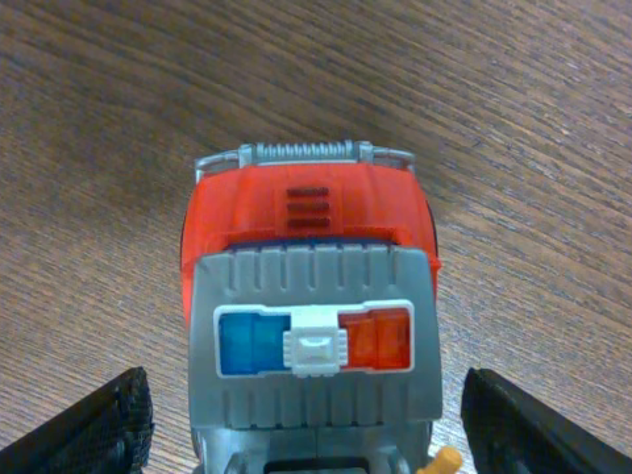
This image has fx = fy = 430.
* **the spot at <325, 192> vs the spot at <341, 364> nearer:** spot at <341, 364>
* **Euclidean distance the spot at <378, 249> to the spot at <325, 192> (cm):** 2.3
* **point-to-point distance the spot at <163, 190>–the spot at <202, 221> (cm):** 5.0
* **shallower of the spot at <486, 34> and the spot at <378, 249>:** spot at <378, 249>
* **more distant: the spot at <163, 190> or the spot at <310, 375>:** spot at <163, 190>
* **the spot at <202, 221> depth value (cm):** 8.9
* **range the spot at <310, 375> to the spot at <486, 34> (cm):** 11.8
